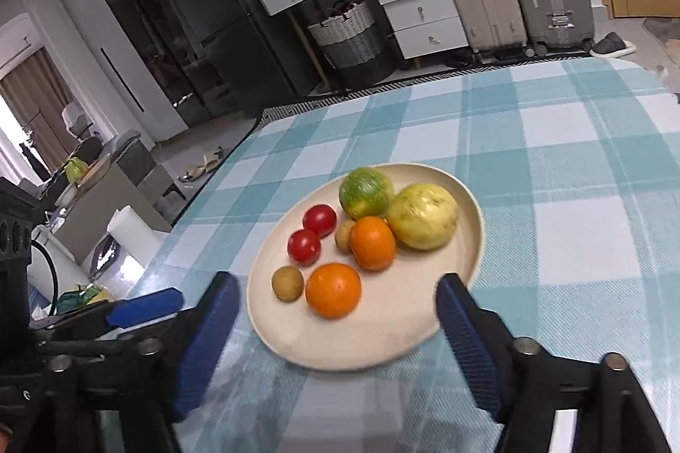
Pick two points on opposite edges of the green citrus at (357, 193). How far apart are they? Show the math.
Actual size: about 4.7 cm
Edge pixels: (338, 197), (393, 188)
Apparent size = sqrt((393 - 338)^2 + (197 - 188)^2) = 56 px
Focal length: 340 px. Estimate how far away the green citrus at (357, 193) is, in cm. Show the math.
Distance = focal length * actual size / apparent size = 340 * 4.7 / 56 = 28.5 cm
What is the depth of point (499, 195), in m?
0.27
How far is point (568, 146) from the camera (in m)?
0.26
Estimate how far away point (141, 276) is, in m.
0.43
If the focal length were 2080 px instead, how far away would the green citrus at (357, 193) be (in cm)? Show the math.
Distance = focal length * actual size / apparent size = 2080 * 4.7 / 56 = 174.6 cm
